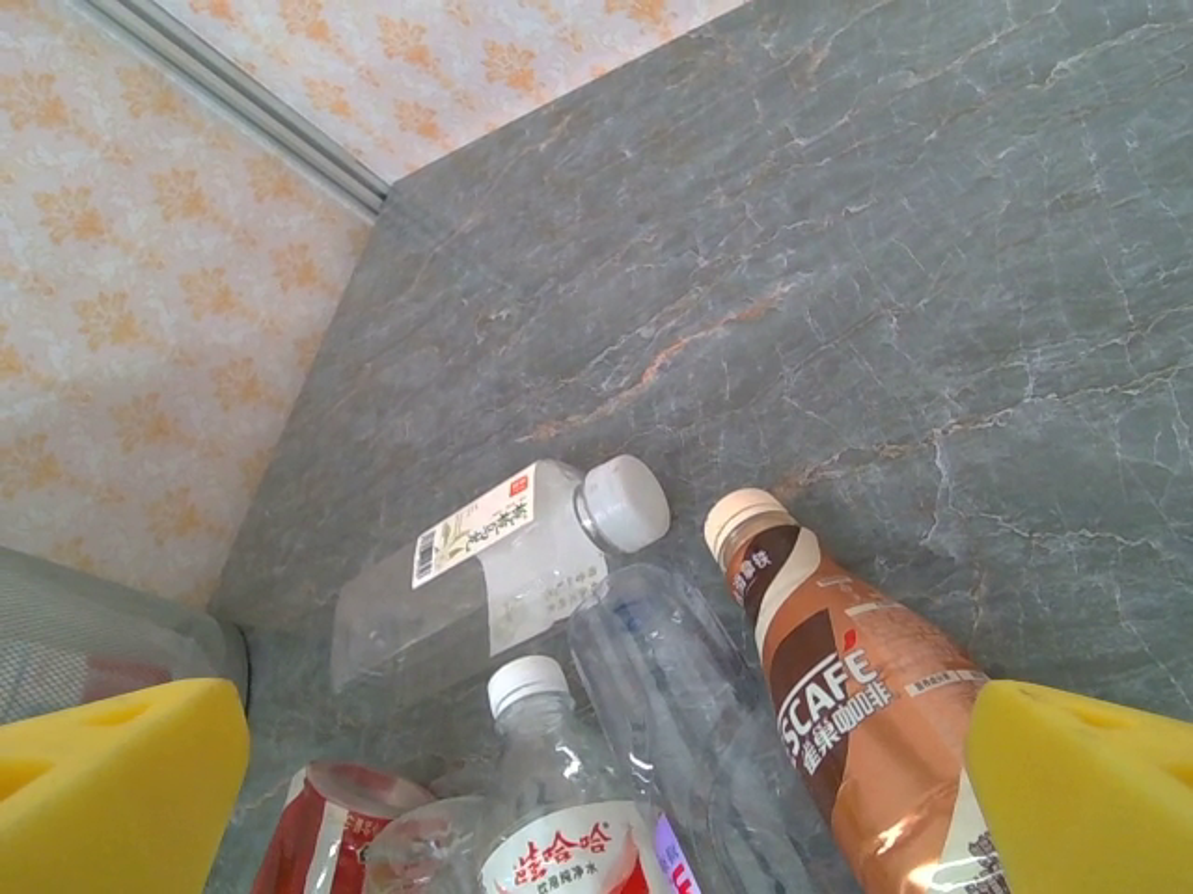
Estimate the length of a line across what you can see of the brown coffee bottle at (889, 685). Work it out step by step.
Physical size ≈ 5.5 cm
Edge pixels: (778, 728), (966, 656)
Size in the image = √((966 - 778)² + (728 - 656)²) = 201 px
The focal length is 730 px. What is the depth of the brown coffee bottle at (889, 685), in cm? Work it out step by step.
Distance from the camera = focal length · physical size / size in the image = 730 · 5.5 / 201 = 20.0 cm
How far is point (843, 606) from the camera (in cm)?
21.4
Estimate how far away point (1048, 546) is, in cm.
22.7
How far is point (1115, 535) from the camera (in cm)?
21.7
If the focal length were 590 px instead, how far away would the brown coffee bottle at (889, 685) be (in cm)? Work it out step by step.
Distance from the camera = focal length · physical size / size in the image = 590 · 5.5 / 201 = 16.1 cm
